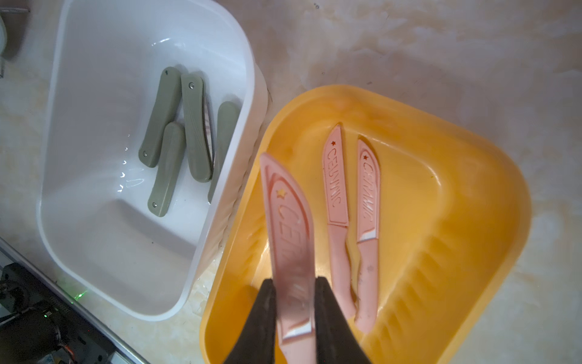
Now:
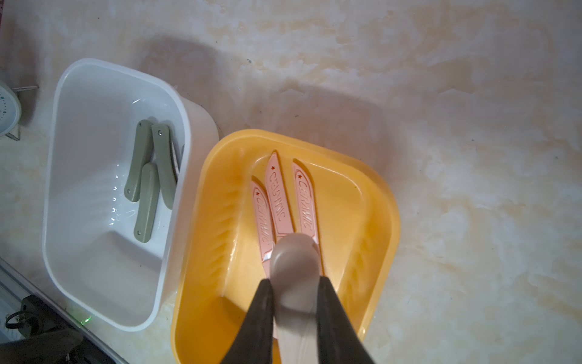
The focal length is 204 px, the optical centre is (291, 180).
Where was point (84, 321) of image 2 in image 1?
[77, 296]
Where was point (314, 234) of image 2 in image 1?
[373, 227]
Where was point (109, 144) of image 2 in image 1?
[124, 92]
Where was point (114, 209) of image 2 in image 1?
[123, 174]
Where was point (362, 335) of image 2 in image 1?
[449, 351]
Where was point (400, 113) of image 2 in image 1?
[502, 92]
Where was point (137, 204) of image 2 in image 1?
[155, 170]
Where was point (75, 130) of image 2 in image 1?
[85, 66]
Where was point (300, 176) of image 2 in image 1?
[366, 156]
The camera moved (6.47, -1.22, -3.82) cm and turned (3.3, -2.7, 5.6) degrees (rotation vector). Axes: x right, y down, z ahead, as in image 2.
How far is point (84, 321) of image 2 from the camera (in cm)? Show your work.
Same point in image 1: (77, 296)
Lens distortion: small, but non-square pixels can throw off triangulation
Depth by eye ≈ 32.9 cm
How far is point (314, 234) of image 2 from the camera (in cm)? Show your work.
Same point in image 1: (373, 227)
Lens distortion: small
With the camera's turn undone = (373, 227) rotated by (-3.3, 2.7, -5.6) degrees = (391, 232)
Shift in x = 391 − 314 = 77 px
Pixels from centre = 391 − 291 = 100 px
Depth = (focal length × move right − pixels from centre × move ahead) / shift = (204 × 6.47 − 100 × (-3.82)) / 77 = (1319.88 − (-382)) / 77 = 1701.88 / 77 = 22.1 cm
